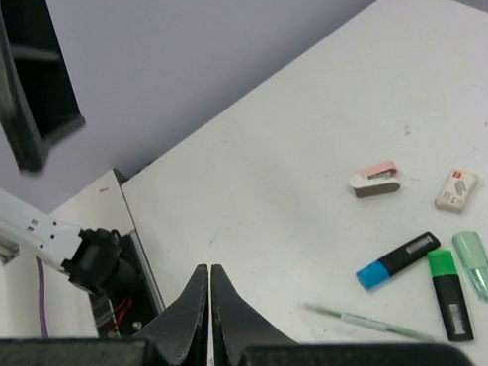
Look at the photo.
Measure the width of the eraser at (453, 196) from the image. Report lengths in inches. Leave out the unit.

1.2

